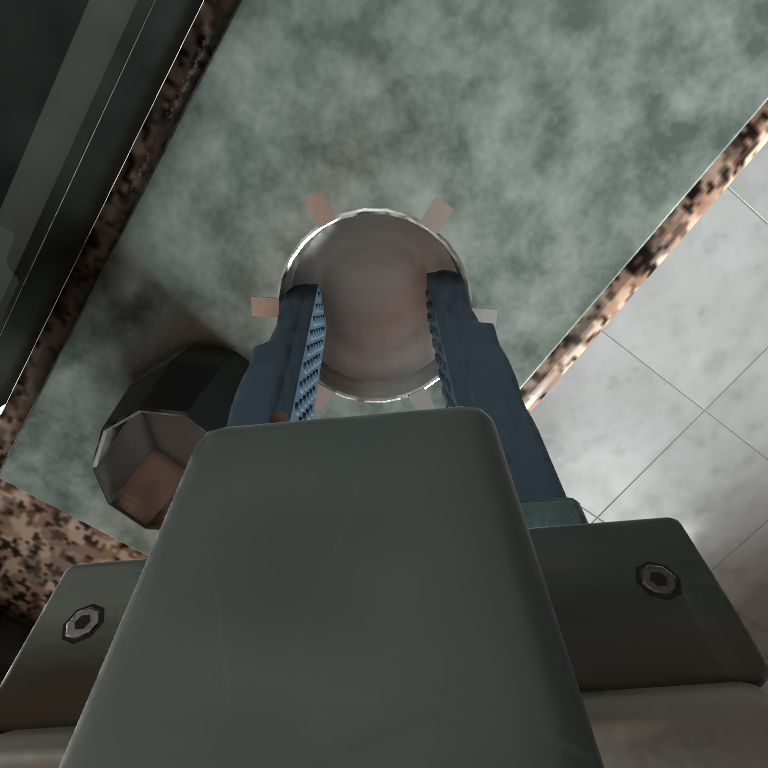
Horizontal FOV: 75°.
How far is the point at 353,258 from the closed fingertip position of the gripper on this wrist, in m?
0.02

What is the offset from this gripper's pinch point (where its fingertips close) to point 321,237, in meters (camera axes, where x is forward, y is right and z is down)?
(0.000, -0.018, -0.021)

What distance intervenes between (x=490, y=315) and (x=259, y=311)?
7.3 cm

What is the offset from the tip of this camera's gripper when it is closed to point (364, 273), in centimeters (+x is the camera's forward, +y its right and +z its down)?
(1.0, -0.4, -1.1)

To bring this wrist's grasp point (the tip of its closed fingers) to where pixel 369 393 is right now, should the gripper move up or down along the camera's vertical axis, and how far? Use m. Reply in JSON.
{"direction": "down", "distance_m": 0.031}

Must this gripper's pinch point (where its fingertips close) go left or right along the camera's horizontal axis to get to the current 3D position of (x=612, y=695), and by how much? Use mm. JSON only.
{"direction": "right", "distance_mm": 25}

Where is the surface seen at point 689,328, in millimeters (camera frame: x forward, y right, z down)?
(1241, 765, -139)

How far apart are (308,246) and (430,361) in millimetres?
59

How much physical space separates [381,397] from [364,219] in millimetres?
60

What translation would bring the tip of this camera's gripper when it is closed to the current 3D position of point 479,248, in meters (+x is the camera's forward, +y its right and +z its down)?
(0.135, 0.061, -0.054)

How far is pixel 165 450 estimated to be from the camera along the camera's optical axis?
343mm

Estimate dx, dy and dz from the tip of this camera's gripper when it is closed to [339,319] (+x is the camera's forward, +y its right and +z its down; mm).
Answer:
(16, -13, 4)

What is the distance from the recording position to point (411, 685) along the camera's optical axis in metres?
0.03

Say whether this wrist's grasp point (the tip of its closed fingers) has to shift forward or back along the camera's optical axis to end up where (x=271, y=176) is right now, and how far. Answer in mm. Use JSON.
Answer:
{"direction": "forward", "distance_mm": 121}

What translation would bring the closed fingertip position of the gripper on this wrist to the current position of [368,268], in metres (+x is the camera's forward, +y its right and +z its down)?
(0.010, -0.002, -0.013)

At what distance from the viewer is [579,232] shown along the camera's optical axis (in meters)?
0.30

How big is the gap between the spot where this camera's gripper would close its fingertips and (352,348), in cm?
2.5

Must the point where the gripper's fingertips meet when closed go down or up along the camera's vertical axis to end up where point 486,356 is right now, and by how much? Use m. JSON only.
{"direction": "down", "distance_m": 0.022}

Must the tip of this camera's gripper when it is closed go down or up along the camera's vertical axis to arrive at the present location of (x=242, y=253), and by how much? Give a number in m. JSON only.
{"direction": "up", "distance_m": 0.052}

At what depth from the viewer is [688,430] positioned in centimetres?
133.5
